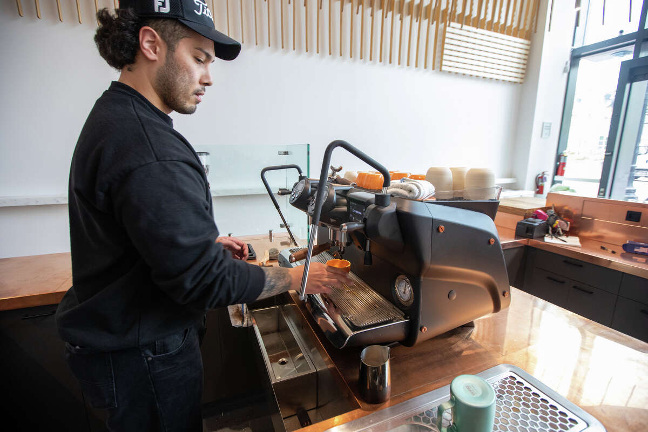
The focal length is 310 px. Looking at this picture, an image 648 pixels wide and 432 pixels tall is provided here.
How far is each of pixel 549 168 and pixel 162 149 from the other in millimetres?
4368

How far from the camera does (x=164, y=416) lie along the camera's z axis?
87cm

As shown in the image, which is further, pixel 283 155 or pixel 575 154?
pixel 575 154

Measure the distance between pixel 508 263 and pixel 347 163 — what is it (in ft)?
4.94

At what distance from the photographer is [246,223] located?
2402 millimetres

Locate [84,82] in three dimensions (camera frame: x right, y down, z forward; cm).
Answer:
(-154, -86, 197)

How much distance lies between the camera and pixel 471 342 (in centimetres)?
96

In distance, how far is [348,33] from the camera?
2580mm

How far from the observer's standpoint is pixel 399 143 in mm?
2967

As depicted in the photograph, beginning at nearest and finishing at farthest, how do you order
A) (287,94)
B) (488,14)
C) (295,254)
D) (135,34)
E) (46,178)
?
(135,34)
(295,254)
(46,178)
(287,94)
(488,14)

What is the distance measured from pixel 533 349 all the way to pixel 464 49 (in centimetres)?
303

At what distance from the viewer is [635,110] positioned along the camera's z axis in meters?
3.09

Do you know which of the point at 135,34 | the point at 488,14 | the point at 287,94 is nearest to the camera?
the point at 135,34

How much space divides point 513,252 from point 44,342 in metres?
2.88

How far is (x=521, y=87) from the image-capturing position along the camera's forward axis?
3510 millimetres

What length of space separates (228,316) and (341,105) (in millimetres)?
1932

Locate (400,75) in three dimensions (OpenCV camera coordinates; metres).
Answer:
(0.71, -1.31, 2.84)

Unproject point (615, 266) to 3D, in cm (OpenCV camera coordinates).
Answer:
(176, 31, 185)

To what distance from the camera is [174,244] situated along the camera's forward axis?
2.02 ft

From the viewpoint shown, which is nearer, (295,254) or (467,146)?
(295,254)

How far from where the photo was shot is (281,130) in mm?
2518

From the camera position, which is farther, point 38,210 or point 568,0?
point 568,0

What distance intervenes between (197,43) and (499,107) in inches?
141
